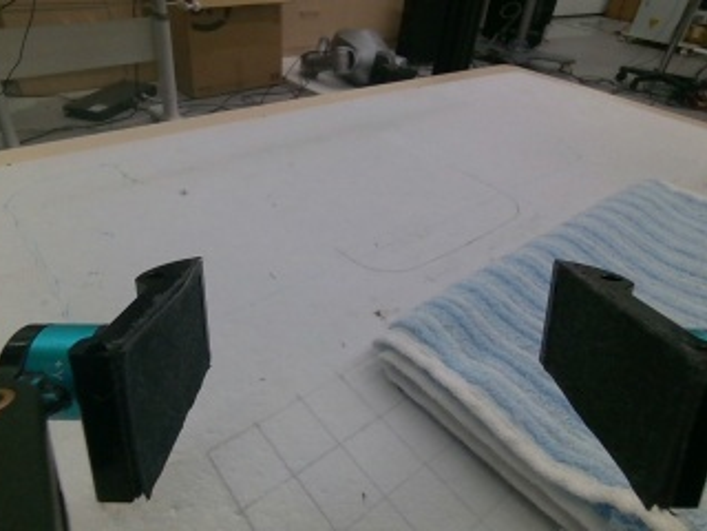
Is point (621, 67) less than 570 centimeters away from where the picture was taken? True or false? true
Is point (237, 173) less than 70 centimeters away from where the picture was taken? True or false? true
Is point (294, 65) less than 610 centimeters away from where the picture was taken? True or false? true
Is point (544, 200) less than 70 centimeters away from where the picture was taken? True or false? true
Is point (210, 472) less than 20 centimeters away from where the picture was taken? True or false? true
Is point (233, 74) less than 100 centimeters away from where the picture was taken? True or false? false
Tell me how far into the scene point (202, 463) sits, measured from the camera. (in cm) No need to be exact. 16 centimeters
